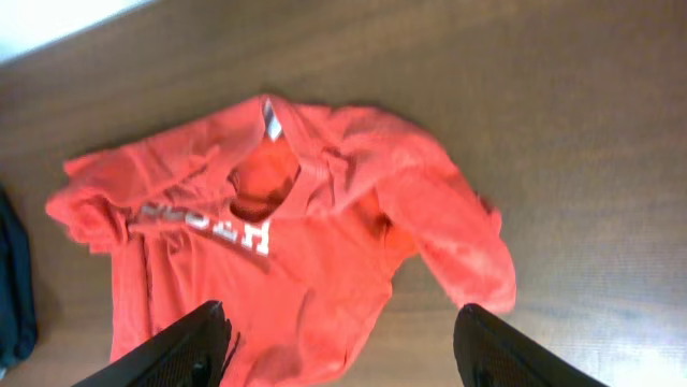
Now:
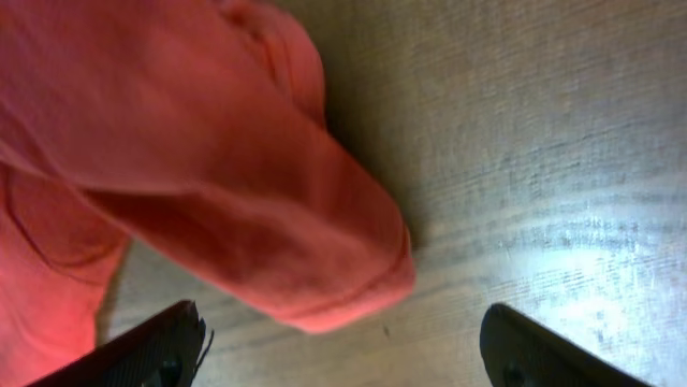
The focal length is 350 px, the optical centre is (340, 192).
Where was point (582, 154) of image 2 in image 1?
[548, 280]
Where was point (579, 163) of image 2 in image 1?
[547, 283]
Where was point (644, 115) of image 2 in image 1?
[572, 272]
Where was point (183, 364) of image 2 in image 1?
on the gripper
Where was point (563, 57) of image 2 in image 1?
[544, 246]
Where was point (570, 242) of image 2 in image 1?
[542, 312]
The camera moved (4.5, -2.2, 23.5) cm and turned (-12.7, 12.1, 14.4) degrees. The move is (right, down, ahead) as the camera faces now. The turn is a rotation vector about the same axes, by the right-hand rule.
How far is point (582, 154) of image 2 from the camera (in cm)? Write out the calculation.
Match in image 1: (548, 280)
Lens distortion: small
Corrected for the turn = (548, 280) rotated by (12.7, -12.1, -14.4) degrees = (460, 157)
Disparity in x = 460 - 582 = -122 px
Pixels from centre = 460 - 340 = 120 px
Depth = (focal length * move right - pixels from centre * move ahead) / disparity = (350 * 4.5 - 120 * 23.5) / (-122) = (1575 - 2820) / (-122) = -1245 / (-122) = 10.2 cm
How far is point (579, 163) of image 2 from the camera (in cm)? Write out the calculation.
Match in image 1: (547, 283)
Lens distortion: small
Corrected for the turn = (547, 283) rotated by (12.7, -12.1, -14.4) degrees = (460, 160)
Disparity in x = 460 - 579 = -119 px
Pixels from centre = 460 - 340 = 120 px
Depth = (focal length * move right - pixels from centre * move ahead) / disparity = (350 * 4.5 - 120 * 23.5) / (-119) = (1575 - 2820) / (-119) = -1245 / (-119) = 10.5 cm
